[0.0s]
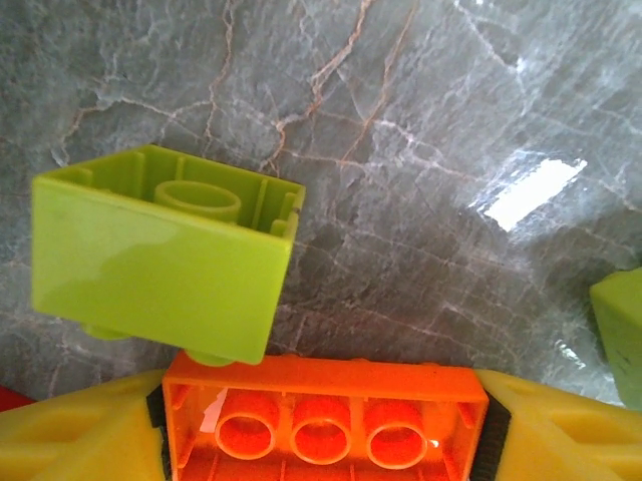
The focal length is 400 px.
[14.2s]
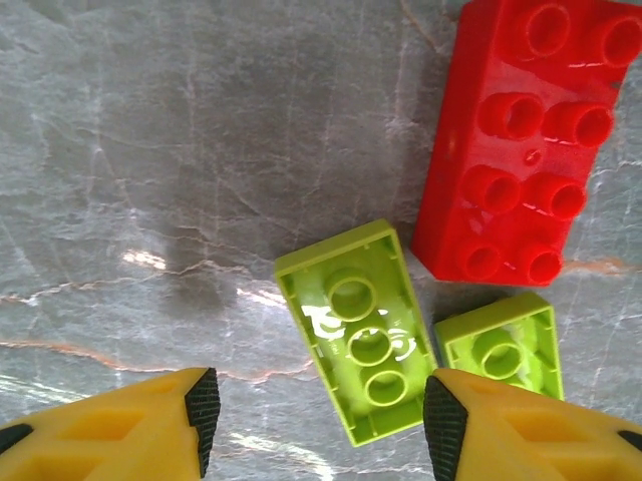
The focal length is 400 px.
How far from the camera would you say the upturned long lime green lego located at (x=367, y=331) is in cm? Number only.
11.1
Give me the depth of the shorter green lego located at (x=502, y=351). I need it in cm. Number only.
12.0
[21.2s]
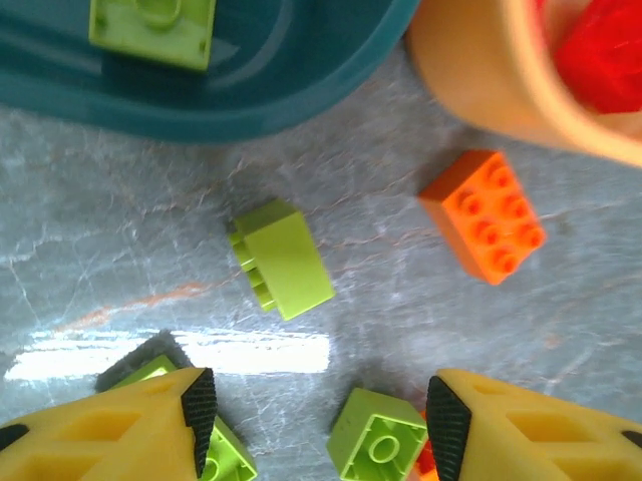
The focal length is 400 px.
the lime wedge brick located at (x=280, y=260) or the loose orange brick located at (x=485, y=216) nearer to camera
lime wedge brick
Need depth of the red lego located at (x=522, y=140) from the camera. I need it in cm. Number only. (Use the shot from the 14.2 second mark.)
8.6
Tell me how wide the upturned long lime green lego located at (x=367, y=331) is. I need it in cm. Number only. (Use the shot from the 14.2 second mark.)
3.1
